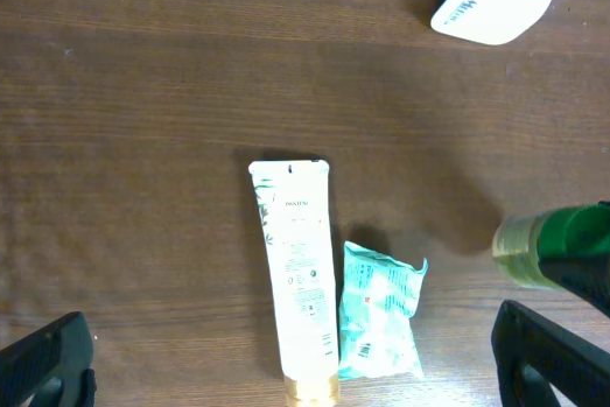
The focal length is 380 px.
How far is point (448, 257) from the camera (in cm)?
38.1
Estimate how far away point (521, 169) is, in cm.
39.4
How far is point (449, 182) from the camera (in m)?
0.383
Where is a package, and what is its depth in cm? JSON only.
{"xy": [381, 280], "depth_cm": 32.9}
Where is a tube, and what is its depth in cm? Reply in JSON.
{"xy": [291, 181], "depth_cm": 34.0}
